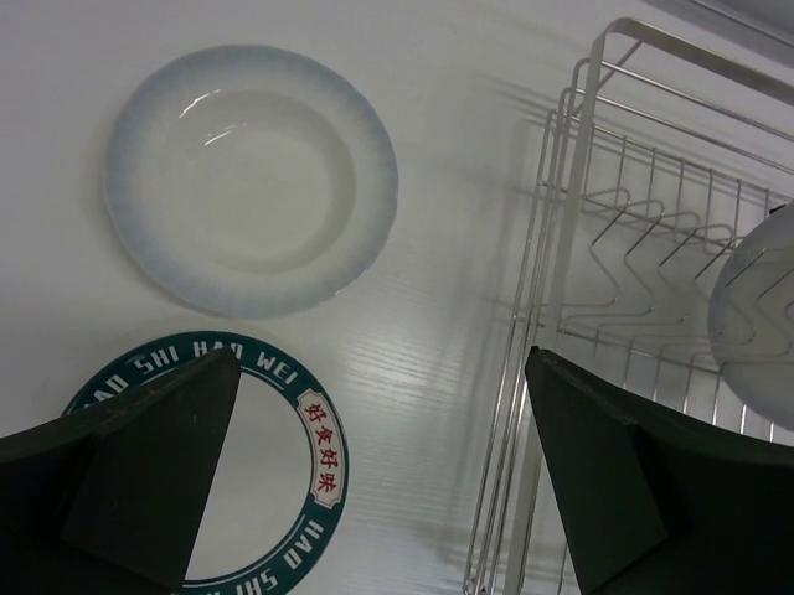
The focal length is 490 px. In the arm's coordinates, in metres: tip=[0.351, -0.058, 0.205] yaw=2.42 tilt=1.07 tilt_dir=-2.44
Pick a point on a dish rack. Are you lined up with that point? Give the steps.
Dish rack: at (660, 172)
Spot straight below the gripper: (318, 376)
Error right in the picture ≈ 0.295 m
Error up in the picture ≈ 0.177 m
Picture right, in the arm's axes = (cos(yaw), sin(yaw)) = (cos(2.42), sin(2.42)) = (-0.751, 0.661)
Picture up, in the arm's axes = (-sin(yaw), cos(yaw)) = (-0.661, -0.751)
Move = error right · picture right + error up · picture up = 0.295 · (-0.751, 0.661) + 0.177 · (-0.661, -0.751) = (-0.339, 0.062) m
New position = tip + move = (0.351, -0.058) + (-0.339, 0.062) = (0.012, 0.004) m
Length of the move = √((-0.339)² + 0.062²) = 0.345 m
Lined up (within 0.02 m)? 0.345 ≥ 0.02, so no
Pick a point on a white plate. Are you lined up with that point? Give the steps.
White plate: at (252, 166)
Spot straight below the gripper: (318, 376)
Error right in the picture ≈ -0.050 m
Error up in the picture ≈ 0.144 m
Picture right, in the arm's axes = (cos(yaw), sin(yaw)) = (cos(2.42), sin(2.42)) = (-0.751, 0.661)
Picture up, in the arm's axes = (-sin(yaw), cos(yaw)) = (-0.661, -0.751)
Move = error right · picture right + error up · picture up = -0.050 · (-0.751, 0.661) + 0.144 · (-0.661, -0.751) = (-0.058, -0.141) m
New position = tip + move = (0.351, -0.058) + (-0.058, -0.141) = (0.293, -0.199) m
Length of the move = √((-0.058)² + (-0.141)²) = 0.152 m
Lined up (within 0.02 m)? 0.152 ≥ 0.02, so no
